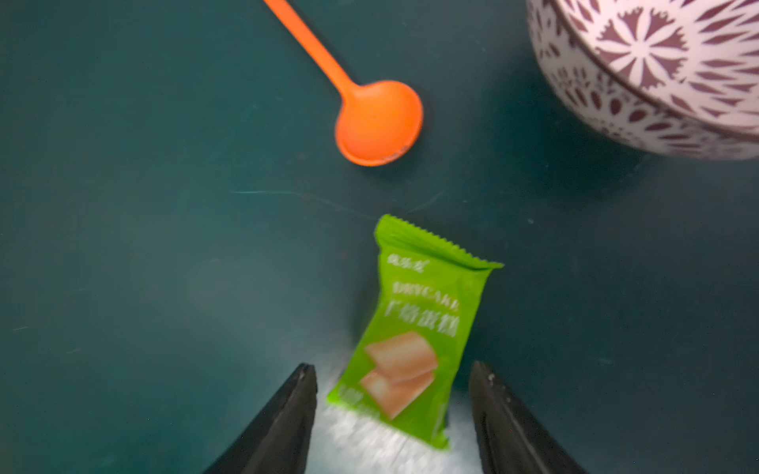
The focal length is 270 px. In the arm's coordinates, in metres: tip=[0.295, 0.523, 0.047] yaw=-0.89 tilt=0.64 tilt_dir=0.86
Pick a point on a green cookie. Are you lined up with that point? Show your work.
Green cookie: pixel (414, 328)
Where the gripper would land if lowered straight down: (386, 379)
Error right in the picture ≈ 0.010 m
Error up in the picture ≈ 0.017 m
Picture right, in the arm's axes = (cos(yaw), sin(yaw)) = (cos(-0.89), sin(-0.89)) = (0.629, -0.777)
Picture up, in the arm's axes = (-sin(yaw), cos(yaw)) = (0.777, 0.629)
Move = error right × picture right + error up × picture up = 0.010 × (0.629, -0.777) + 0.017 × (0.777, 0.629) = (0.019, 0.003) m
New position = tip + move = (0.295, 0.523) + (0.019, 0.003) = (0.314, 0.526) m
Distance to move = √(0.019² + 0.003²) = 0.019 m
Lined up (within 0.02 m)? 0.019 < 0.02, so yes
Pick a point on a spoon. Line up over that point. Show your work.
Spoon: pixel (377, 123)
Where the gripper would land if lowered straight down: (386, 379)
Error right in the picture ≈ -0.007 m
Error up in the picture ≈ 0.105 m
Picture right, in the arm's axes = (cos(yaw), sin(yaw)) = (cos(-0.89), sin(-0.89)) = (0.629, -0.777)
Picture up, in the arm's axes = (-sin(yaw), cos(yaw)) = (0.777, 0.629)
Move = error right × picture right + error up × picture up = -0.007 × (0.629, -0.777) + 0.105 × (0.777, 0.629) = (0.077, 0.071) m
New position = tip + move = (0.295, 0.523) + (0.077, 0.071) = (0.372, 0.594) m
Distance to move = √(0.077² + 0.071²) = 0.105 m
Lined up before moving (within 0.02 m)? 0.105 ≥ 0.02, so no
